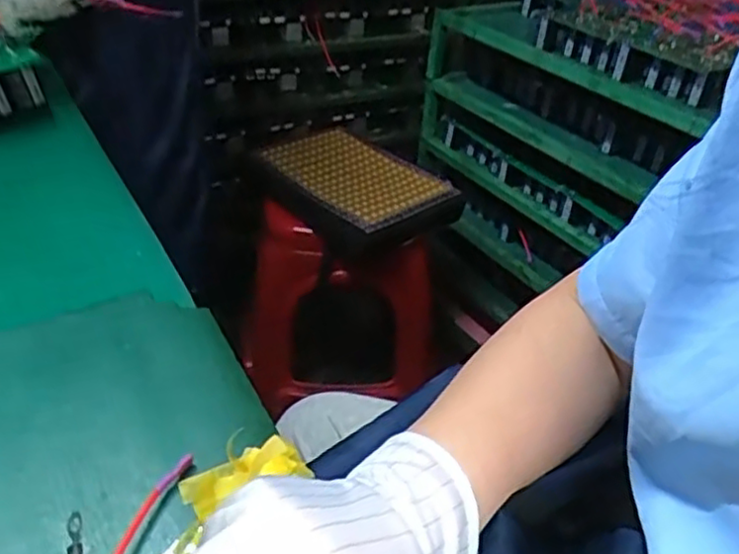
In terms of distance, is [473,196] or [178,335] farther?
[473,196]

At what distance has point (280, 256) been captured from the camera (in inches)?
42.58

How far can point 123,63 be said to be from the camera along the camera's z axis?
0.816 m

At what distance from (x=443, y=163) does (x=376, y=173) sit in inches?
8.12

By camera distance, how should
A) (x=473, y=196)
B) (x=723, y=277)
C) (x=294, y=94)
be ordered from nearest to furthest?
(x=723, y=277) → (x=473, y=196) → (x=294, y=94)

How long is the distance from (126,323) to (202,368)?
70 millimetres

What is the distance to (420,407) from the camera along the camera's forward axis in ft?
1.617

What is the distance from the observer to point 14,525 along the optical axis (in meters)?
0.339

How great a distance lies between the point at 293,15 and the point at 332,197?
0.609 m

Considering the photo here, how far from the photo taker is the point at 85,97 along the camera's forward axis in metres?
0.842

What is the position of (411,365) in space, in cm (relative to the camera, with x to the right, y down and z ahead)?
(7.3, 15.6, 120.9)

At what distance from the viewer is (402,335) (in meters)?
1.174

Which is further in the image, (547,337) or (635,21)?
(635,21)

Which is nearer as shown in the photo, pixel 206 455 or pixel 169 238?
pixel 206 455

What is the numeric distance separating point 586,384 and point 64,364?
0.318m

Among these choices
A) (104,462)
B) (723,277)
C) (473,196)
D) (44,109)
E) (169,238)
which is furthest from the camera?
(473,196)

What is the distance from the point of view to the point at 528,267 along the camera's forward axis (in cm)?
122.7

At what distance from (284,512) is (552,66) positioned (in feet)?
3.201

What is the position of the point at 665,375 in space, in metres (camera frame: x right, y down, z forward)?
(0.139, 0.046, 0.321)

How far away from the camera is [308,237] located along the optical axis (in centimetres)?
107.9

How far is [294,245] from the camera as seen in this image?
3.548 ft

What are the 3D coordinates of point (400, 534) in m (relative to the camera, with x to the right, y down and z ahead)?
(0.012, 0.098, 0.259)

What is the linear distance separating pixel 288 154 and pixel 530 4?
0.516 metres
